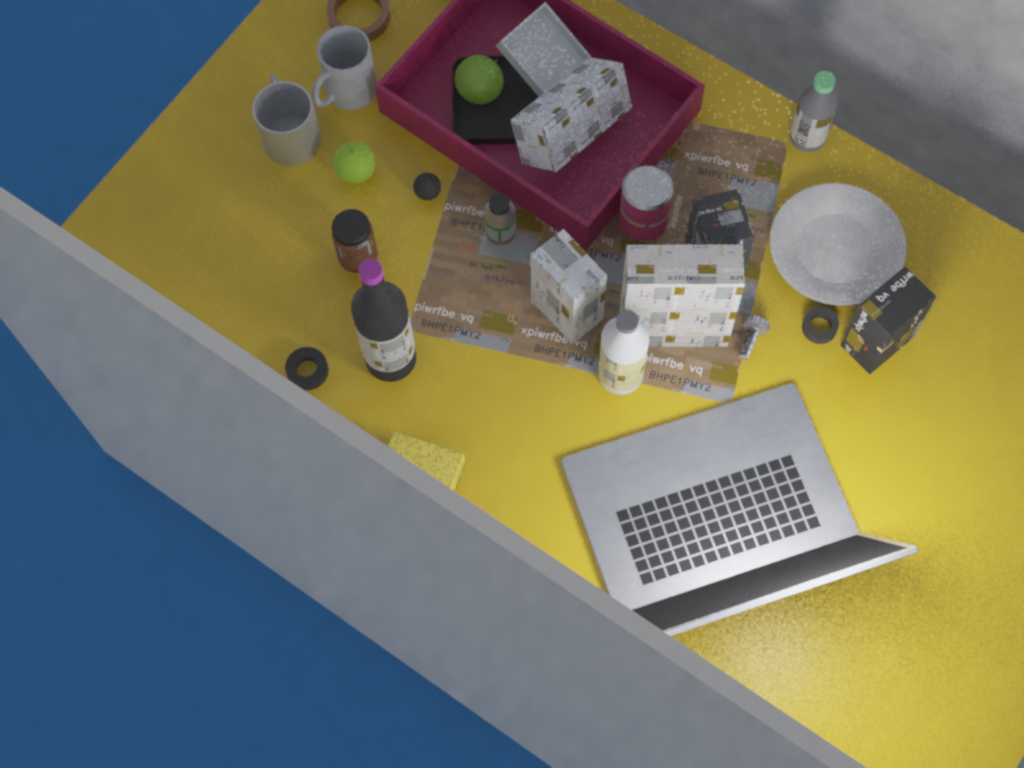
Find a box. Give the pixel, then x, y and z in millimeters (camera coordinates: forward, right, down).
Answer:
(567, 286), at (2205, 76, -134)

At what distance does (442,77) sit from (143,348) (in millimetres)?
797

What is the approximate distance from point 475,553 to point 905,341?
34.47 inches

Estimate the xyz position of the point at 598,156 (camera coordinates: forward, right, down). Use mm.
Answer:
(2454, 133, -349)

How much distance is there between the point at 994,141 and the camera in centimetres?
257.2

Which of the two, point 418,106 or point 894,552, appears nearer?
point 894,552

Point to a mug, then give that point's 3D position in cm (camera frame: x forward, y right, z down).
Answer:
[345,82], at (242.1, -25.2, -45.6)

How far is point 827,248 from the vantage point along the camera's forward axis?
238.9cm

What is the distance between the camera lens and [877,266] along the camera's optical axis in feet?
7.785

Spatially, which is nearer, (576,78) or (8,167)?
(576,78)

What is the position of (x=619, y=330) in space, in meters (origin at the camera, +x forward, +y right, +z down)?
(2.153, 0.145, -0.072)

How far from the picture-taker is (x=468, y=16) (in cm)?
254.5

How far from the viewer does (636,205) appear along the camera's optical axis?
230.4cm

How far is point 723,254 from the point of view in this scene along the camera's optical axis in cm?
215.4

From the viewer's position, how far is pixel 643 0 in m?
2.860

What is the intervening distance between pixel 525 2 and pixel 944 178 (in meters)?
0.787

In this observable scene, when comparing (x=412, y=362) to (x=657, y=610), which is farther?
(x=412, y=362)

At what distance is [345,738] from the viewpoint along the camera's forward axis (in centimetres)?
283.0

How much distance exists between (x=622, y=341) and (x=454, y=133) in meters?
0.452
